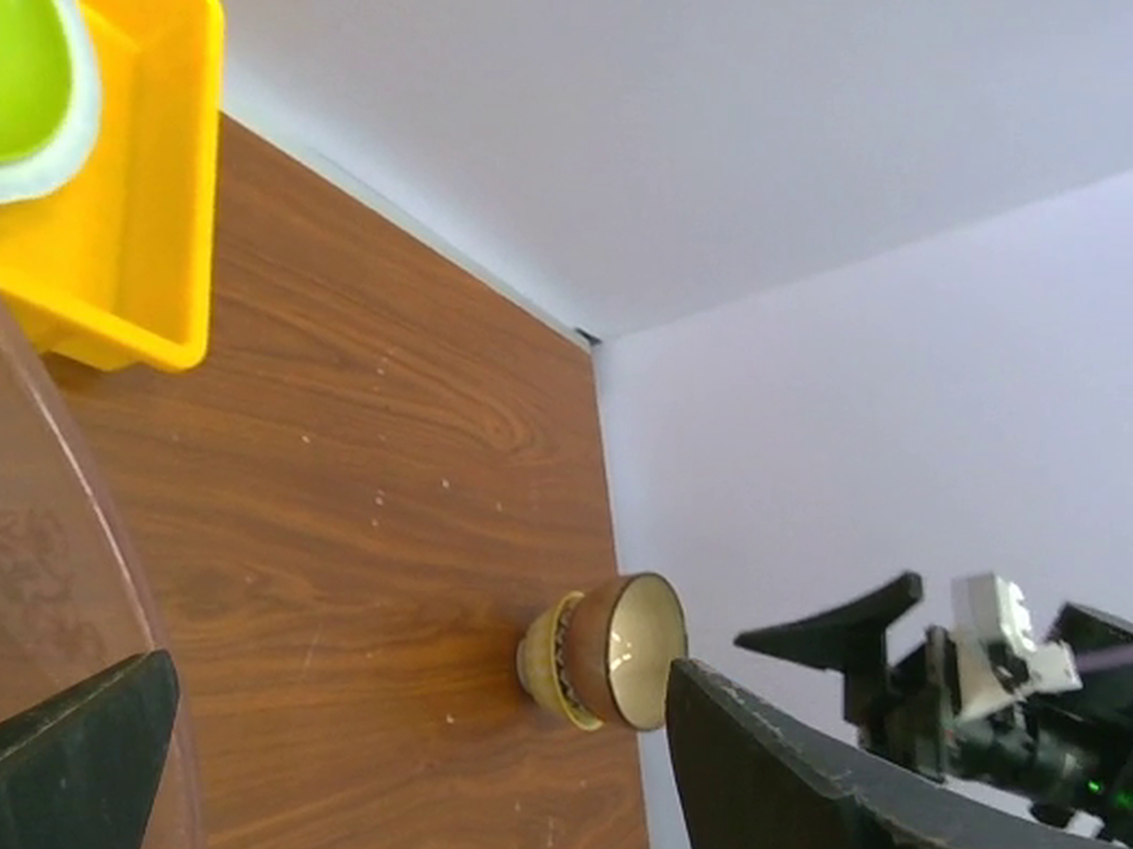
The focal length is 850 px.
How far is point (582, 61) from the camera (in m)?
0.605
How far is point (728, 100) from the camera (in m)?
0.662
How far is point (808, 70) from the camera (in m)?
0.637
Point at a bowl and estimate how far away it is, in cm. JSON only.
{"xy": [626, 635], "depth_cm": 69.5}
